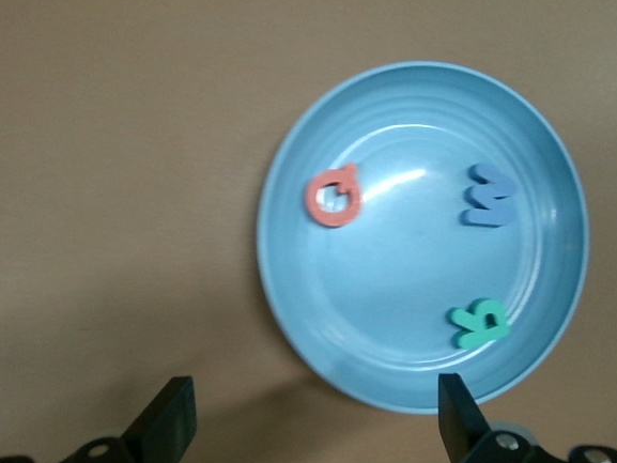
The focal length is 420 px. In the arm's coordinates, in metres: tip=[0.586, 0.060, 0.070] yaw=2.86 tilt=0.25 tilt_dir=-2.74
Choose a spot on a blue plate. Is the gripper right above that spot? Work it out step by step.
Blue plate: pixel (320, 325)
Spot straight below the gripper: (303, 349)
Gap right in the picture: about 0.010 m
Gap up in the picture: about 0.009 m
Picture right, in the arm's axes = (cos(yaw), sin(yaw)) = (cos(2.86), sin(2.86)) = (-0.961, 0.278)
Picture up, in the arm's axes = (-sin(yaw), cos(yaw)) = (-0.278, -0.961)
Move = gap right * picture right + gap up * picture up = 0.010 * (-0.961, 0.278) + 0.009 * (-0.278, -0.961) = (-0.012, -0.006) m
Target = tip + move = (0.586, 0.060) + (-0.012, -0.006) = (0.574, 0.054) m
Length of the move = sqrt((-0.012)^2 + (-0.006)^2) = 0.013 m
Lined up (within 0.02 m)? 0.013 < 0.02, so yes
